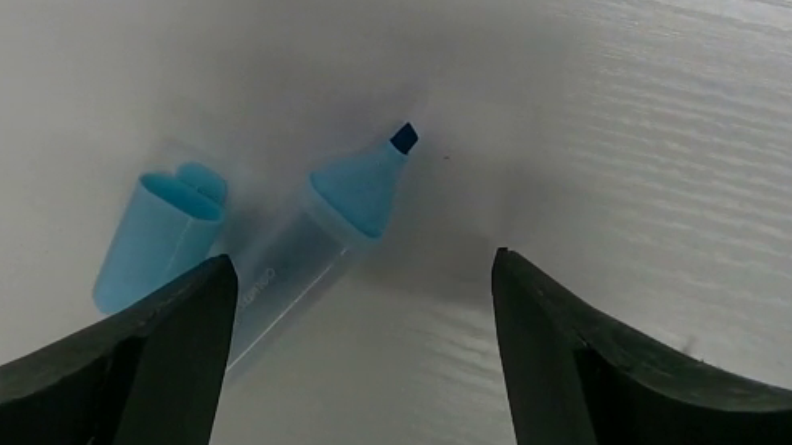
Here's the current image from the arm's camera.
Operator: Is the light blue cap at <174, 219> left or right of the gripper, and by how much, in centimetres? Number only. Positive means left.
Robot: +4.7
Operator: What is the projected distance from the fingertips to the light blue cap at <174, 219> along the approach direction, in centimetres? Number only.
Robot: 1.3
